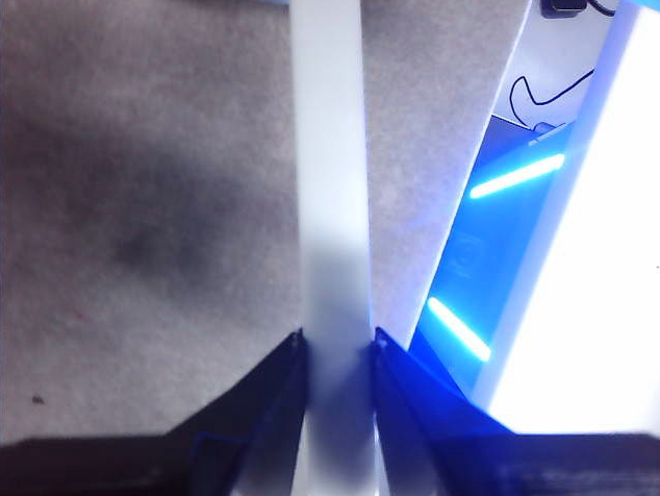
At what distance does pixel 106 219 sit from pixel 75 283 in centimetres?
3.2

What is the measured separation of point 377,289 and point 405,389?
133mm

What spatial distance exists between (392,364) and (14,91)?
206 millimetres

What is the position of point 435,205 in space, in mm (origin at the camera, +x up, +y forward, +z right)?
(20, 227, 51)

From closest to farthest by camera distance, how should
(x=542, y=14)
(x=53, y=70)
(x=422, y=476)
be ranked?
(x=422, y=476)
(x=53, y=70)
(x=542, y=14)

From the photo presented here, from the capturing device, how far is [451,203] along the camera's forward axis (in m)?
0.228

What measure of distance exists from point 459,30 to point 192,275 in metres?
0.169

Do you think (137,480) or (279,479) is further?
(279,479)

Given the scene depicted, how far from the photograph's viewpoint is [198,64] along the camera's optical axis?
0.214 metres

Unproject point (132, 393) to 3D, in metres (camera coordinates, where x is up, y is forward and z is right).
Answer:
(-0.067, 0.220, -0.091)

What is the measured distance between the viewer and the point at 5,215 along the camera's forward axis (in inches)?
8.30

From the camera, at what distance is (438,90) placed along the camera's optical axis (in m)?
0.224

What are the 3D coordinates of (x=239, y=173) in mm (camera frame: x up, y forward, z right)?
(34, 218, -41)

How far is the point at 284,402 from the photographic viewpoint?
9.8 centimetres

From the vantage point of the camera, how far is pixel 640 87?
9.93 inches

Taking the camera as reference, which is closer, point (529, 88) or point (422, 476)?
point (422, 476)

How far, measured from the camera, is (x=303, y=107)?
115mm

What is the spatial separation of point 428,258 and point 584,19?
1.117 metres

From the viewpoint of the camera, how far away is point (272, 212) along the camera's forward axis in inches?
8.68

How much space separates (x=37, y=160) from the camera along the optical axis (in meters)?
0.211

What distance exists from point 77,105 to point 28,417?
142mm

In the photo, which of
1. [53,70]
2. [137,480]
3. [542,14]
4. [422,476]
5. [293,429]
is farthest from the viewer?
[542,14]
